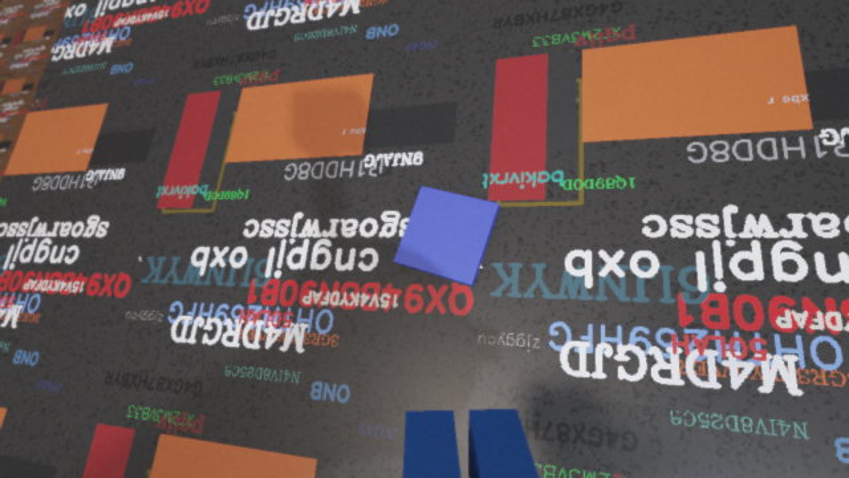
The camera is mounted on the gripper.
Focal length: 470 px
Relative to where the gripper currently aims, the spot at (20,472) lies two hundred seventy-two millimetres left and one hundred thirty-five millimetres down.
To bring the tool in line with the spot at (51,225), nudge it left.
In its own frame, the gripper should go toward the spot at (738,298) by one hundred thirty-six millimetres right and seven millimetres up.
Along where the gripper points, the separation between its tips and the tile at pixel (447,235) is one hundred forty-two millimetres.
